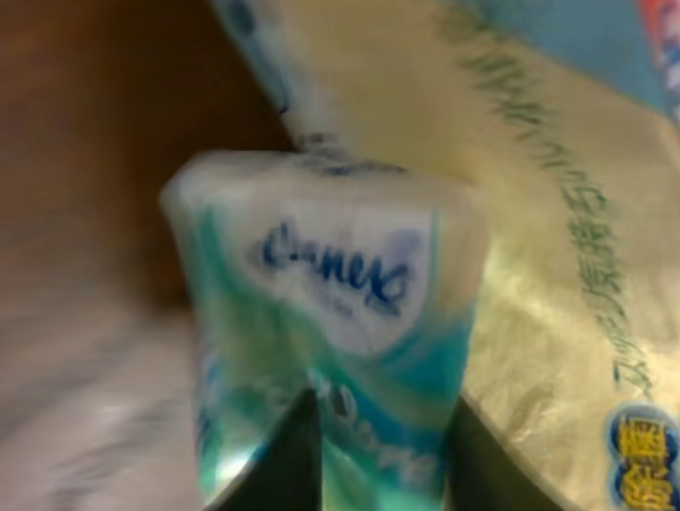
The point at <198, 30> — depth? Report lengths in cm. 10
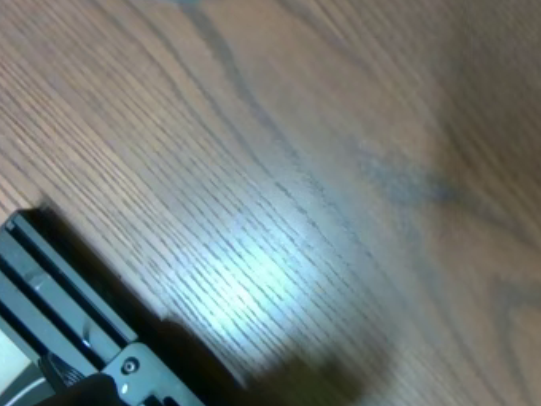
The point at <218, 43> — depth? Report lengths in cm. 33
